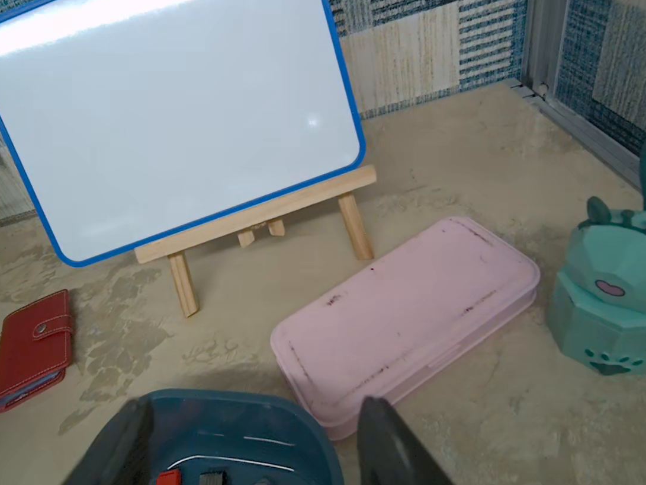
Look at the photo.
How much further away from here is the spot at pixel (519,95) than the spot at pixel (125,309)? Reply in plain English.
Along the optical axis, the spot at pixel (519,95) lies beyond the spot at pixel (125,309) by 15.2 cm.
Could you estimate how far the spot at pixel (64,232) is from the camera? Reply in plain English.
The camera is separated from the spot at pixel (64,232) by 33.8 cm.
Is the spot at pixel (219,15) more distant from the camera than 19 cm?
yes
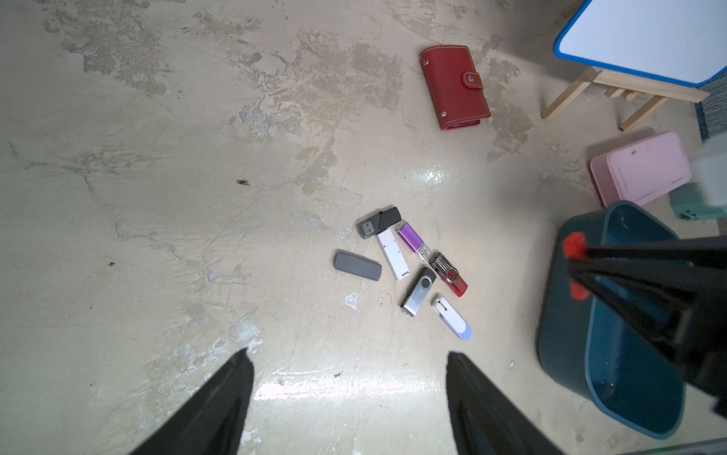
How much further away from here is the spot at pixel (437,26) than the spot at pixel (431,432)? Reply in plain English.
Along the optical axis, the spot at pixel (437,26) lies beyond the spot at pixel (431,432) by 9.8 cm.
Could you estimate how far the spot at pixel (236,229) is from the camera? Reply in plain English.
The camera is separated from the spot at pixel (236,229) by 26.1 cm.
Is the spot at pixel (464,135) more distant from the camera than 48 cm?
no
